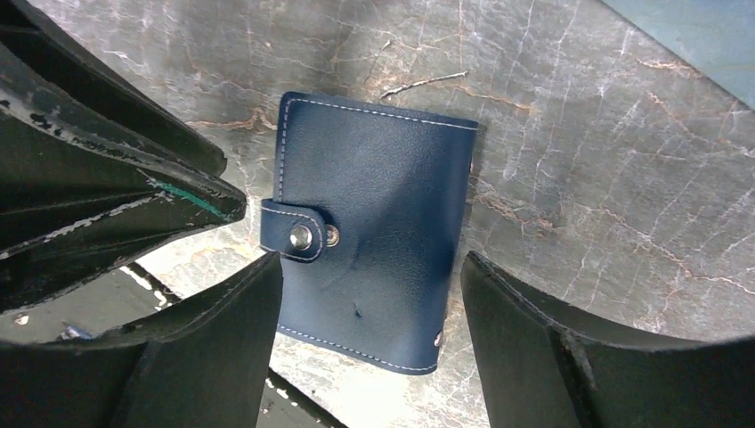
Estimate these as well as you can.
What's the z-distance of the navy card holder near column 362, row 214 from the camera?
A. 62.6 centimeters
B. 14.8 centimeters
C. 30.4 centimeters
B.
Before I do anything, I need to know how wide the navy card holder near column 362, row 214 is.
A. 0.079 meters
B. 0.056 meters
A.
